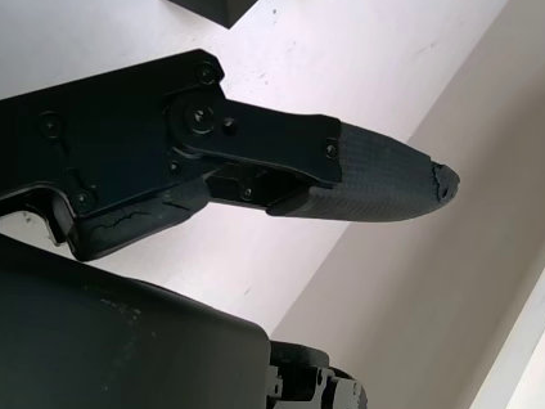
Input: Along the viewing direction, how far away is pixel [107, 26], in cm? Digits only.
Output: 15.9
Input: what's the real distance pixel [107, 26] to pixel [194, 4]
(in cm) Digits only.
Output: 3.0
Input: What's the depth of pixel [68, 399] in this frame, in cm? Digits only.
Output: 5.9
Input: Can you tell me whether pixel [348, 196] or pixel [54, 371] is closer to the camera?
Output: pixel [54, 371]
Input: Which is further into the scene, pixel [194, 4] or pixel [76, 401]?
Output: pixel [194, 4]
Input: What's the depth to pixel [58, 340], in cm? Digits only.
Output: 5.8
